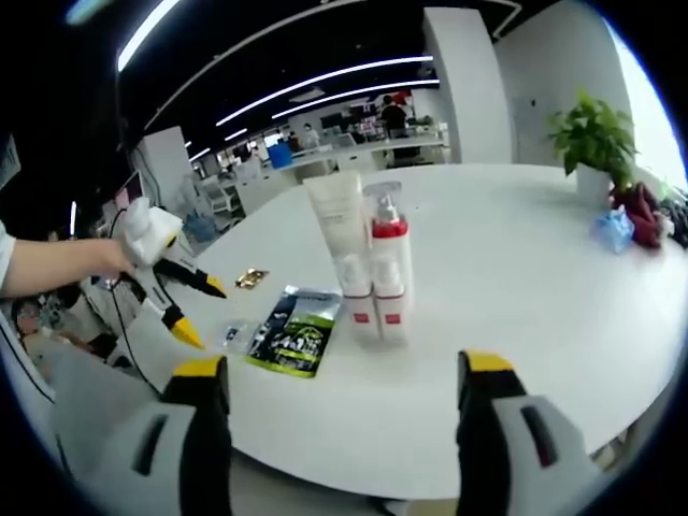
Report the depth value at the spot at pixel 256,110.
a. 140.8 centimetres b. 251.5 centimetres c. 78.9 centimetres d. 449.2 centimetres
d

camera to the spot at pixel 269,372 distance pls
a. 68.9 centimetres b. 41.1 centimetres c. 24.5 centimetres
c

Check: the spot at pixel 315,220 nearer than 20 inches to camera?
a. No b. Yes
a

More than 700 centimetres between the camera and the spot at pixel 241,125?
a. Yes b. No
b

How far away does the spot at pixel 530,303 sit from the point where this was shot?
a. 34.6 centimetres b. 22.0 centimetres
b

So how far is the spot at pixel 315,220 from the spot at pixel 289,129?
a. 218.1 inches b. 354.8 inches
a

